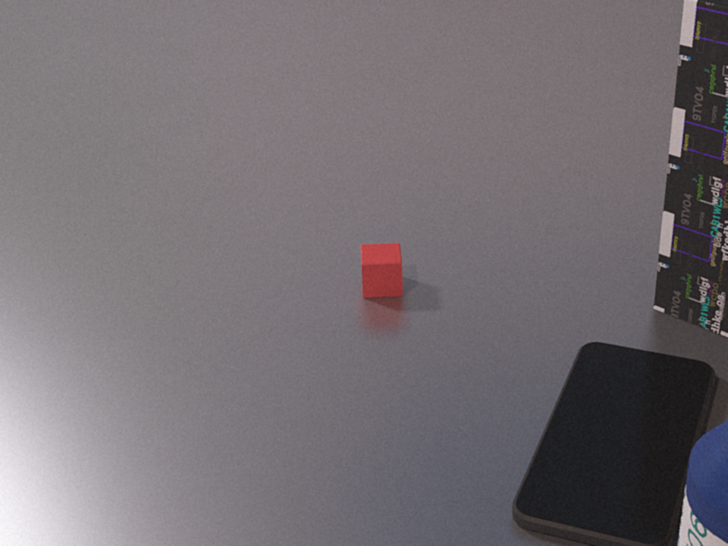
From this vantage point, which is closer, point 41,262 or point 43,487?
point 43,487

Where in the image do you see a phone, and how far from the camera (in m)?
(616, 448), 0.618 m

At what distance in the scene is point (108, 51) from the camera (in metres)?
1.14

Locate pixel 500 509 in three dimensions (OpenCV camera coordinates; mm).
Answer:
(65, 113, 596)

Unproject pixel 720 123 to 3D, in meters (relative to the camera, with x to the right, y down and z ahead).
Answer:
(0.188, -0.079, 0.656)

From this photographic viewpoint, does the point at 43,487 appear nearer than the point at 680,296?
Yes

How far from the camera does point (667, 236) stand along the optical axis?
2.329ft

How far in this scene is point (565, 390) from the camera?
661 mm

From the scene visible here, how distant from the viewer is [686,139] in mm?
675

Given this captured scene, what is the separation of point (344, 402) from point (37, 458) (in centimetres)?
16.3

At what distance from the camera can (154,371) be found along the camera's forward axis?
70.4 cm

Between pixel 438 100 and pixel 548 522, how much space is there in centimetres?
51.0

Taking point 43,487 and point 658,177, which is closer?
point 43,487

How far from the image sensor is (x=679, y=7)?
3.879 feet

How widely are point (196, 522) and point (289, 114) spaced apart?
1.567ft

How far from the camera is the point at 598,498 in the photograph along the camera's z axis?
0.59 meters

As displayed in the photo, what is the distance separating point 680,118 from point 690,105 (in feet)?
0.03

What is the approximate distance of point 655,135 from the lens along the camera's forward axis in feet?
3.10
